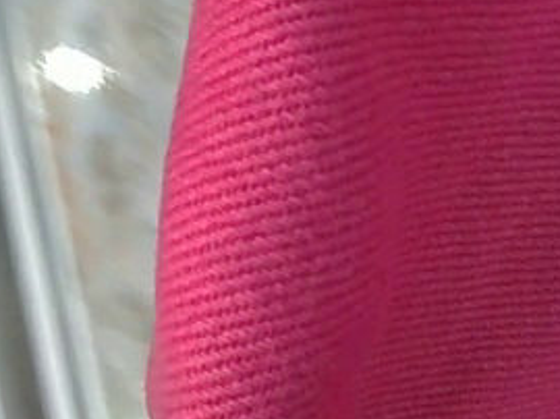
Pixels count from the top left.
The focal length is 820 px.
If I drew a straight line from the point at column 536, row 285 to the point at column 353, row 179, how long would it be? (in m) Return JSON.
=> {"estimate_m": 0.047}
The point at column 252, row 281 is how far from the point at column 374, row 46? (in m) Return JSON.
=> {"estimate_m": 0.027}
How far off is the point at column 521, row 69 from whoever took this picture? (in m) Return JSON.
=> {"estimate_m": 0.104}
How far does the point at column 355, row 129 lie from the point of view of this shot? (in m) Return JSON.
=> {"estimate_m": 0.080}
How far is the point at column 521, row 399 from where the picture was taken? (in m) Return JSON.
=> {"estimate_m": 0.120}
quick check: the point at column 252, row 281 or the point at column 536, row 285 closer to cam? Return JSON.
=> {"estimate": "point at column 252, row 281"}
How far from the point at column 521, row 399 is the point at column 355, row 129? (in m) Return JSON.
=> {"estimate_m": 0.061}
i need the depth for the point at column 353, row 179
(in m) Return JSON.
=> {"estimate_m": 0.080}
